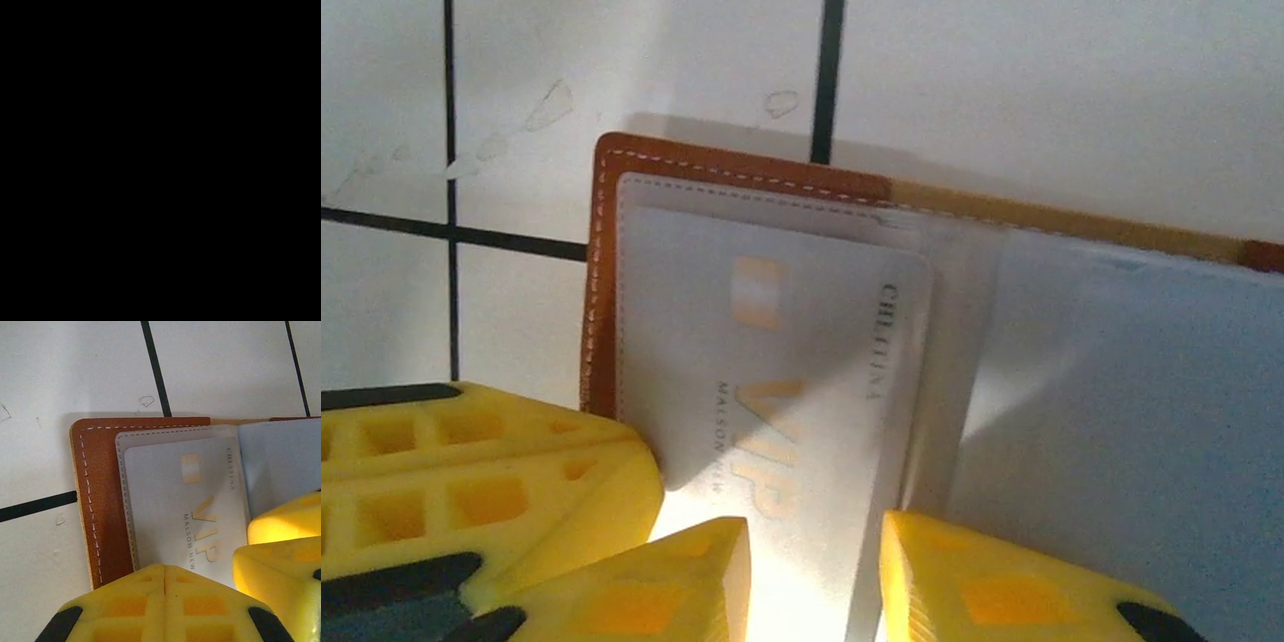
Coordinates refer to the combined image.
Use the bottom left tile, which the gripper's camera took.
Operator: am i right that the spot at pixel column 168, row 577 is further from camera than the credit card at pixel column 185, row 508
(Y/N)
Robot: N
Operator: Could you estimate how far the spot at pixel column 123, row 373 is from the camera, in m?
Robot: 0.103 m
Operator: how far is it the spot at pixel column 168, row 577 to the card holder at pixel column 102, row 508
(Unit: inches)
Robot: 1.2 in
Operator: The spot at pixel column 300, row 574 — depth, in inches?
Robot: 2.7 in
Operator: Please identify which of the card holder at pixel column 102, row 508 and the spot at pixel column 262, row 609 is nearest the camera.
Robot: the spot at pixel column 262, row 609
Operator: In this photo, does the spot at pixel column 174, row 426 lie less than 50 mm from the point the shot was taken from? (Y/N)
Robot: N
